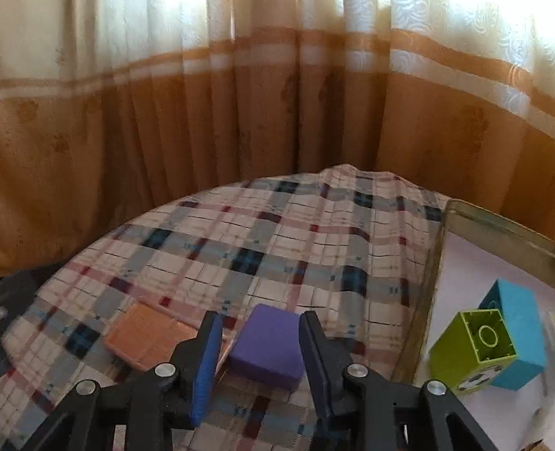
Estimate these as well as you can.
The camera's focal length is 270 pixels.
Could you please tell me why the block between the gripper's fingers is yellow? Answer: It's purple, not yellow.
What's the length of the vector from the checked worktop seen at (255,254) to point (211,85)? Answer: 46.3 cm
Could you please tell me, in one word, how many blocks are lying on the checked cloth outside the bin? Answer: Two
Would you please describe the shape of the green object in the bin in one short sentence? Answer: It is a cube with a round hole in it.
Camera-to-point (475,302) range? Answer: 15.8 cm
